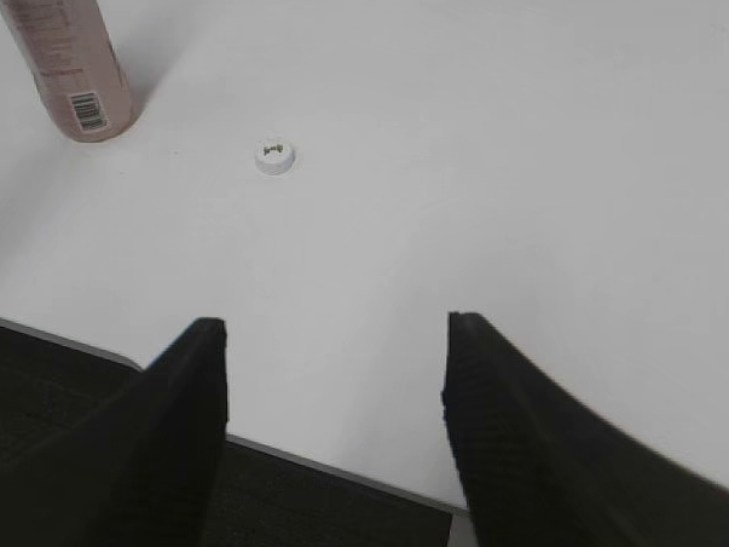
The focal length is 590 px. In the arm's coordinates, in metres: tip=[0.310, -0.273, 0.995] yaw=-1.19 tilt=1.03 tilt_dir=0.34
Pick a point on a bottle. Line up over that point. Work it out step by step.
Bottle: pixel (47, 3)
Going straight down, the gripper lands at: (304, 541)
Offset right in the picture: about -0.177 m
Offset up in the picture: about 0.303 m
Picture right, in the arm's axes = (cos(yaw), sin(yaw)) = (cos(-1.19), sin(-1.19)) = (0.372, -0.928)
Picture up, in the arm's axes = (-sin(yaw), cos(yaw)) = (0.928, 0.372)
Move = offset right * picture right + offset up * picture up = -0.177 * (0.372, -0.928) + 0.303 * (0.928, 0.372) = (0.215, 0.277) m
Target = tip + move = (0.310, -0.273) + (0.215, 0.277) = (0.525, 0.004) m
Length of the move = sqrt(0.215^2 + 0.277^2) = 0.351 m
Already lined up (within 0.02 m)? 0.351 >= 0.02, so no
